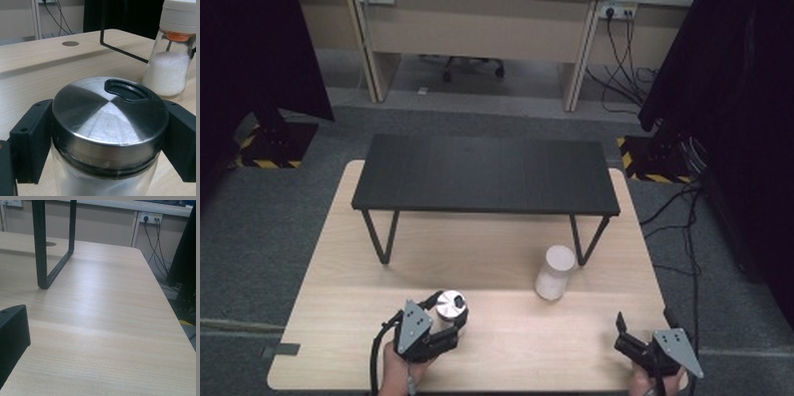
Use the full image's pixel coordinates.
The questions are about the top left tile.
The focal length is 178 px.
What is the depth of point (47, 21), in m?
1.60
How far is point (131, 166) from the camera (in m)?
0.07
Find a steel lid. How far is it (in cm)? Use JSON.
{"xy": [108, 118], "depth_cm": 7.2}
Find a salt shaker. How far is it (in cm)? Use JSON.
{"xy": [175, 49], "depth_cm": 26.0}
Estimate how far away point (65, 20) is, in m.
1.70
